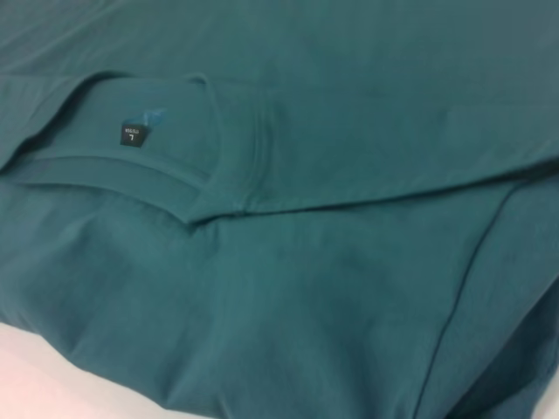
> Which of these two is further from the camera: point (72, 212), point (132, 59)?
Point (132, 59)
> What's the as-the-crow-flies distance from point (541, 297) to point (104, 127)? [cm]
29.6 cm
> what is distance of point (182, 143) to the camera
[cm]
34.0 cm
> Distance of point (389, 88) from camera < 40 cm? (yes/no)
Yes
